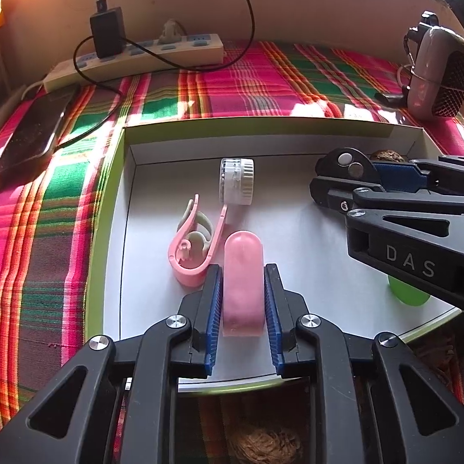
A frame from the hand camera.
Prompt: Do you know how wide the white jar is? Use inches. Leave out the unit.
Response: 0.7

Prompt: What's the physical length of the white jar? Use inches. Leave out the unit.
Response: 1.1

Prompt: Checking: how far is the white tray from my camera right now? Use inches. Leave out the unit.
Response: 5.9

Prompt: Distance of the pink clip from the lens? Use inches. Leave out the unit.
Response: 4.9

